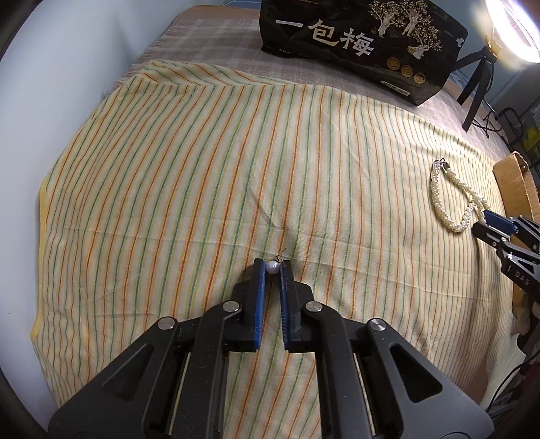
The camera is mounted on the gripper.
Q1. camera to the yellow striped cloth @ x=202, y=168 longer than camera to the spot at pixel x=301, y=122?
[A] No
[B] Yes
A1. [A]

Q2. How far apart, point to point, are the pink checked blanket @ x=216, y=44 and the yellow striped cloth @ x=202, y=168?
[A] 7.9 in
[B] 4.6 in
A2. [A]

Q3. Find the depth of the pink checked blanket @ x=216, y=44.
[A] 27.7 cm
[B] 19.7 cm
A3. [B]

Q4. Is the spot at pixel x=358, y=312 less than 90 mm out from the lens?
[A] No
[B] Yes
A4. [A]

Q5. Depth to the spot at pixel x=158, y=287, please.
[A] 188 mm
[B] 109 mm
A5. [B]

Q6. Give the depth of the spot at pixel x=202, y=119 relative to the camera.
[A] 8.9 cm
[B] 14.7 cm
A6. [B]

